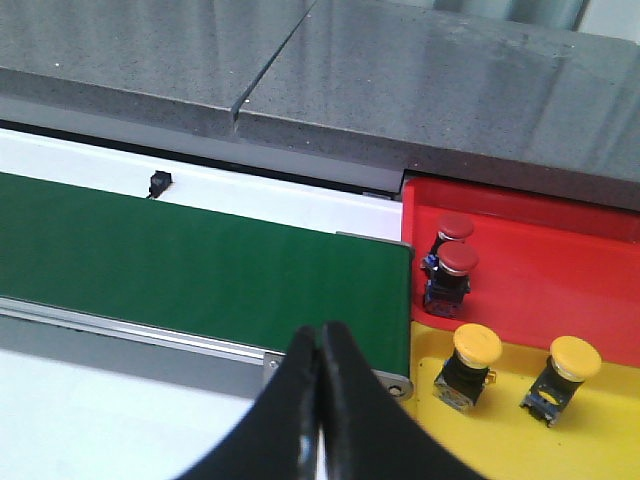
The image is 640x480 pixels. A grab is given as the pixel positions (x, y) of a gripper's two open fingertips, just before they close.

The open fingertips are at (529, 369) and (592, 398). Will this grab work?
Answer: Yes

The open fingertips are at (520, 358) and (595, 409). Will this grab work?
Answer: Yes

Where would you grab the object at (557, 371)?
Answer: [[527, 354], [596, 401]]

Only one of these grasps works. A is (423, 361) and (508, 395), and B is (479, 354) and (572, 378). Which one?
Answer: A

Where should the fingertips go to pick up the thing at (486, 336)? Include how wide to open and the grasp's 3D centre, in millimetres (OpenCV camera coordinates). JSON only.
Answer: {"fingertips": [[422, 352], [513, 374]], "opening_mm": 74, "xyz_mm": [123, 111, 406]}

